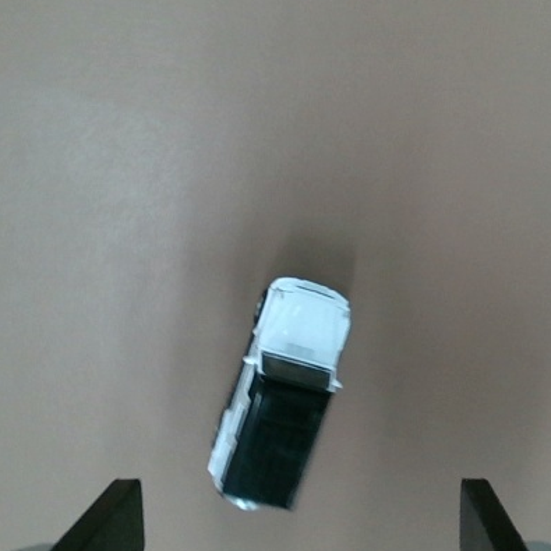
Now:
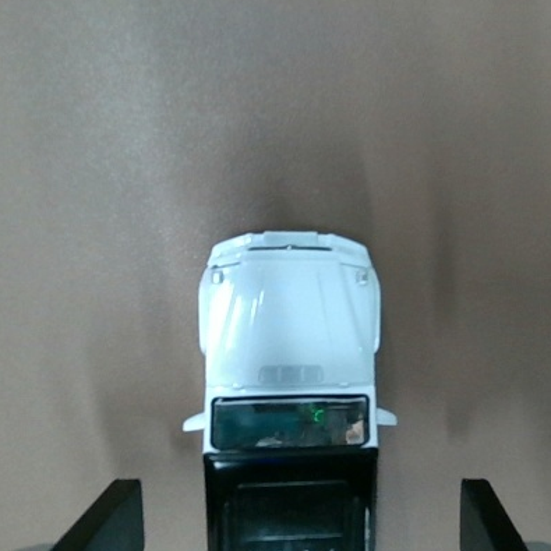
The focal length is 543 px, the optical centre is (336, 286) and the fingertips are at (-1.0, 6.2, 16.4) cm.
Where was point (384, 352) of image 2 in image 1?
[344, 354]
